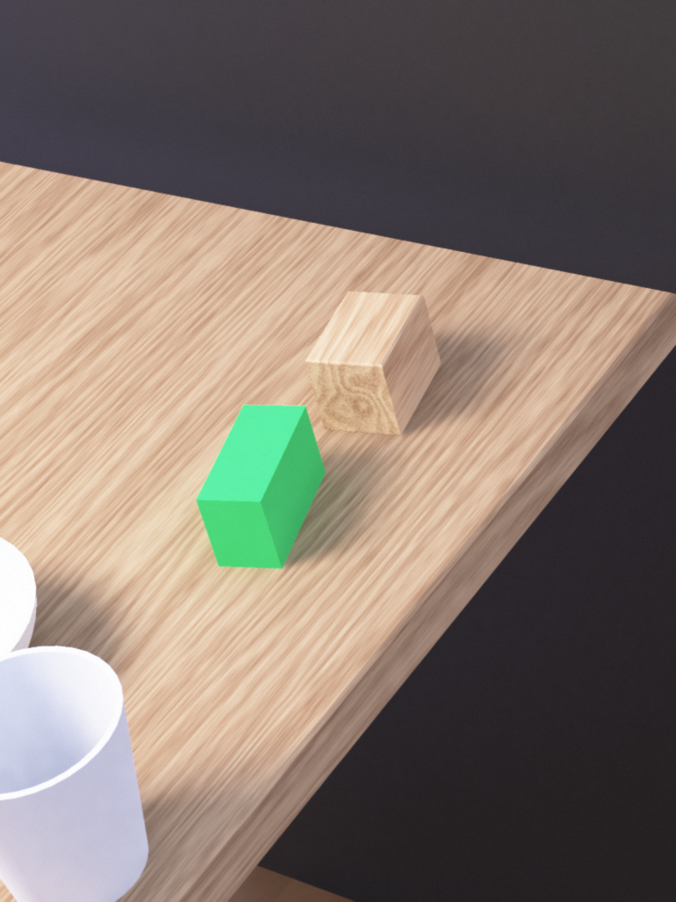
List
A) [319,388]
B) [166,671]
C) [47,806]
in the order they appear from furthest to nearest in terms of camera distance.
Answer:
[319,388] > [166,671] > [47,806]

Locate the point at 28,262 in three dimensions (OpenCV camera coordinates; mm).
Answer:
(-176, -107, 1517)

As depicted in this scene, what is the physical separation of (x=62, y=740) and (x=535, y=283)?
39.6 cm

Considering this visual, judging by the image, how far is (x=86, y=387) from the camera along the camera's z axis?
1.408 m

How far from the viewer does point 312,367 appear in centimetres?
130.6

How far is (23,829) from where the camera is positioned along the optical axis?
3.492ft

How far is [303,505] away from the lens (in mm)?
1279

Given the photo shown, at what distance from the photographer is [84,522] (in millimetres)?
1318

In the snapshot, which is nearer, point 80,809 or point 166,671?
point 80,809

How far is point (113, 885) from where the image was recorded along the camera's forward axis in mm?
1107

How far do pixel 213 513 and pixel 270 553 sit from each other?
1.32 inches

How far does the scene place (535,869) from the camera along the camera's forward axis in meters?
1.894

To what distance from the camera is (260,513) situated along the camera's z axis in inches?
48.65

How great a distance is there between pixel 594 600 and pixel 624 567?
46 millimetres

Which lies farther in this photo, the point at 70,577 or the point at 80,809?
the point at 70,577

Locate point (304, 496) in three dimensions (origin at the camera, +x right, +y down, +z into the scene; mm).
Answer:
(-16, 22, 1281)

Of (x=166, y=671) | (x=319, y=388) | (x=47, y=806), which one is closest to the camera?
(x=47, y=806)

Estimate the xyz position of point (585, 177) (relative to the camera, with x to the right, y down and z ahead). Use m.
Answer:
(0.133, -0.146, 1.425)

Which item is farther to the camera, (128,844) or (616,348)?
(616,348)

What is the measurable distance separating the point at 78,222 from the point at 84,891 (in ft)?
1.774

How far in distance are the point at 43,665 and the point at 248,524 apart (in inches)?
6.29

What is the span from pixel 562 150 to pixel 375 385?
206mm

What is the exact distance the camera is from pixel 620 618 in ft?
5.420
